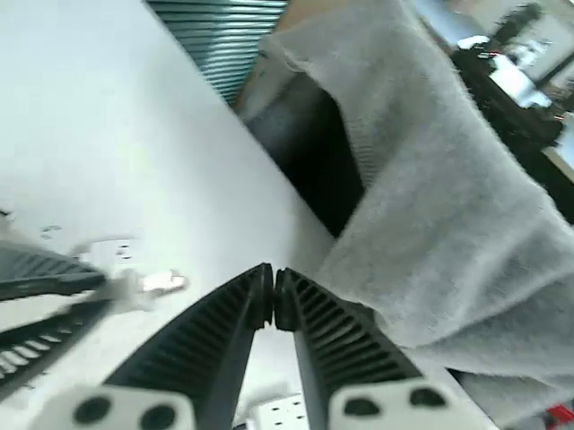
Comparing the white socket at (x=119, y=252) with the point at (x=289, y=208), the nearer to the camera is the white socket at (x=119, y=252).
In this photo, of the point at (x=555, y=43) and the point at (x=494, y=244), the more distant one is the point at (x=555, y=43).
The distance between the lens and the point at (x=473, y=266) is 31.6 centimetres.
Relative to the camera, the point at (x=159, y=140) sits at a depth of 46.1 centimetres.
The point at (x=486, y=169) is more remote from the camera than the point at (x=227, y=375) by 22.4 centimetres.
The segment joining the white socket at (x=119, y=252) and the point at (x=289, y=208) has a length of 21.6 centimetres.
